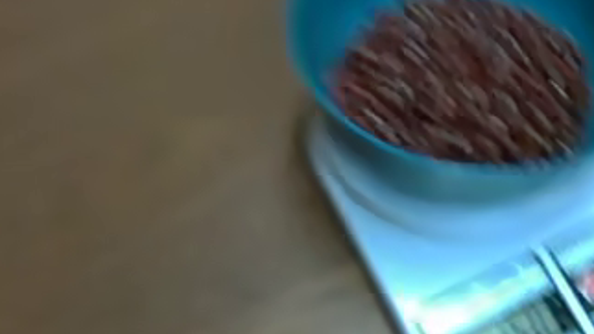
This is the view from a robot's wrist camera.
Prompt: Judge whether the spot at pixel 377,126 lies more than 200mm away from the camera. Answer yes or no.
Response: Yes

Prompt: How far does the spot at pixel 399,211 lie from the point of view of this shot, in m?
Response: Estimated at 0.279m.

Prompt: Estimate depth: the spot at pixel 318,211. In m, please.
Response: Depth: 0.322m.

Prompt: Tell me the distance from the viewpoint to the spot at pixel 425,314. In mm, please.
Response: I'd say 268mm.

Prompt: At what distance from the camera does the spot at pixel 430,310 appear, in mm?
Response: Approximately 268mm.

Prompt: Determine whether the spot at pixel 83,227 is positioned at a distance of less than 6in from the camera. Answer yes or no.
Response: No

